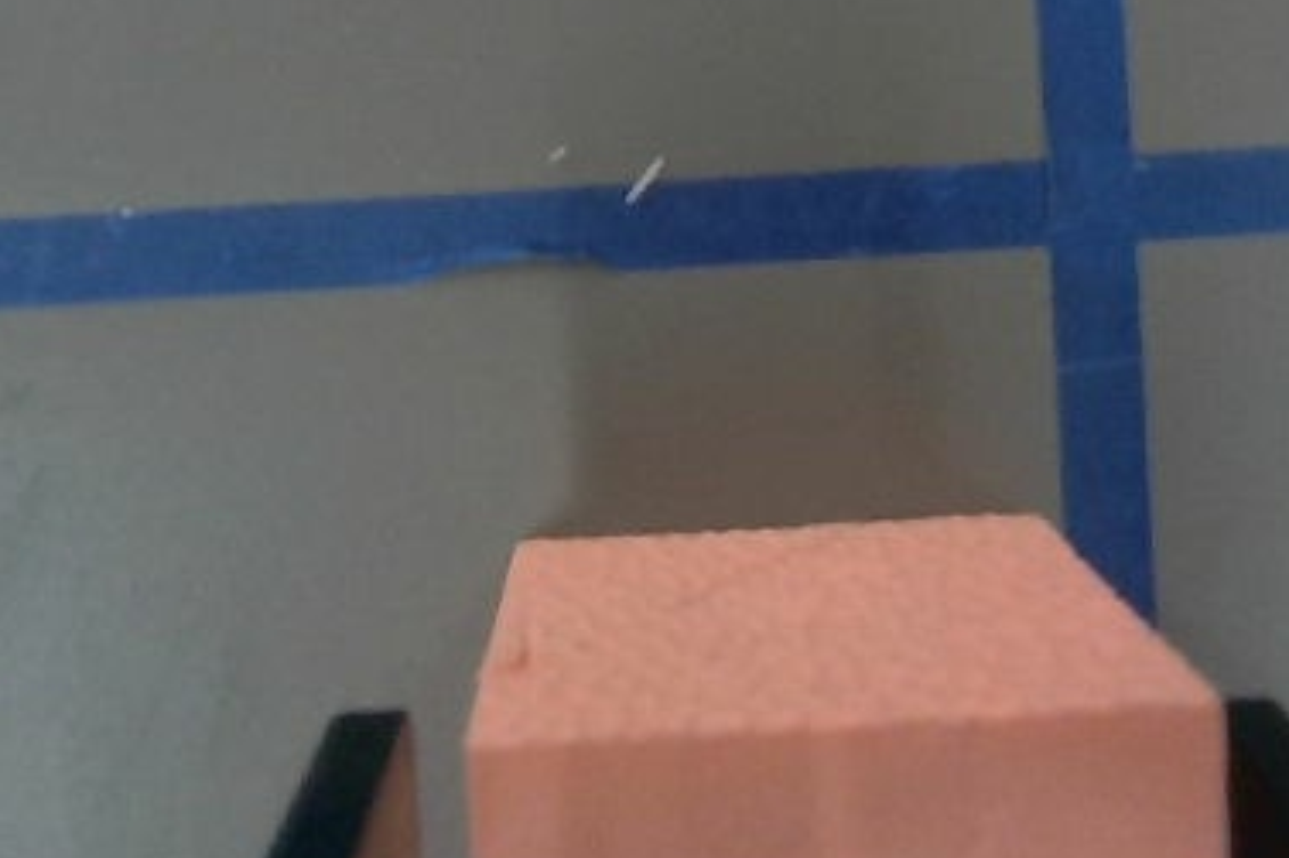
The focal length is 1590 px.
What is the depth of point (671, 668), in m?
0.133
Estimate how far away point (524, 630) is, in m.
0.144
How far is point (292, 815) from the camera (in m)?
0.130
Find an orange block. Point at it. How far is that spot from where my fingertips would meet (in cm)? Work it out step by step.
Where the fingertips would meet: pixel (798, 769), depth ≈ 16.0 cm
Orange block: pixel (829, 811), depth ≈ 11.8 cm
Forward = object depth − fingertip depth = 11.8 − 16.0 = -4.2 cm
Right of the fingertips ≈ -0.1 cm
Down from the fingertips ≈ -1.2 cm
Total distance = √(forward² + right² + down²) = √((-4.2)² + (-0.1)² + (-1.2)²) = 4.4 cm
